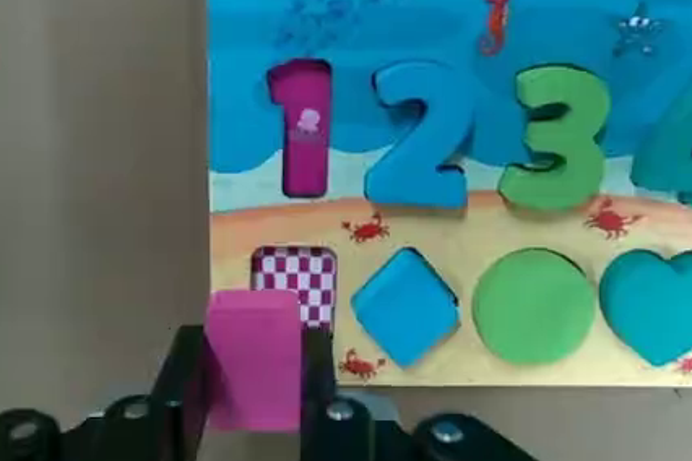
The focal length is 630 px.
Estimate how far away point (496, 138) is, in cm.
18.3
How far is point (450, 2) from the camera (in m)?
0.174
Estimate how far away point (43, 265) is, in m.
0.192
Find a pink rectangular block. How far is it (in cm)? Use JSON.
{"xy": [252, 327], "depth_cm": 15.2}
